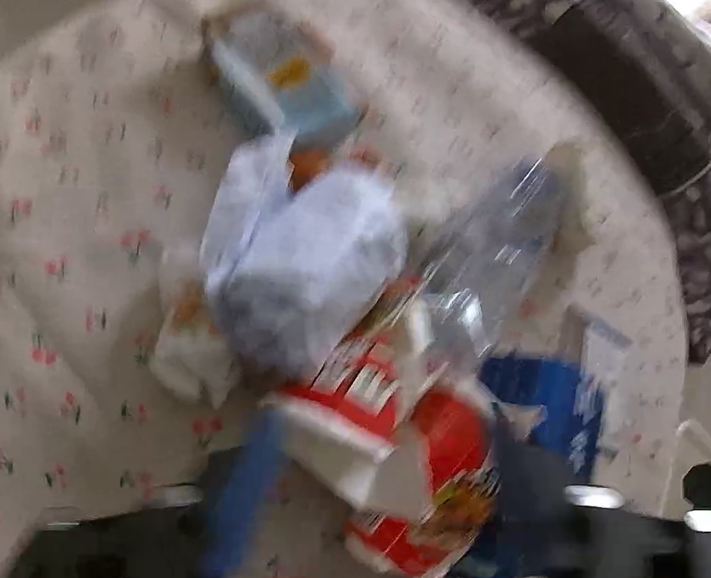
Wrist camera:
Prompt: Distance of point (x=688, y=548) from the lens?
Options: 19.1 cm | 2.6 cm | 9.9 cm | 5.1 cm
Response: 5.1 cm

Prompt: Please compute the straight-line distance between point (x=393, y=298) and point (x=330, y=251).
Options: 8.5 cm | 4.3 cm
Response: 4.3 cm

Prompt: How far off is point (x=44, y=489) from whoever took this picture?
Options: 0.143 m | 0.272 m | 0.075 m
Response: 0.143 m

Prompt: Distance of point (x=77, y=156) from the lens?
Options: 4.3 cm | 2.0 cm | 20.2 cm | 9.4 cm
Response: 20.2 cm

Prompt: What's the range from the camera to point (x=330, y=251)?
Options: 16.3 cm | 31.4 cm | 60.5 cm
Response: 16.3 cm

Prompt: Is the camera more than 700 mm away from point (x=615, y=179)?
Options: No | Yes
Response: No

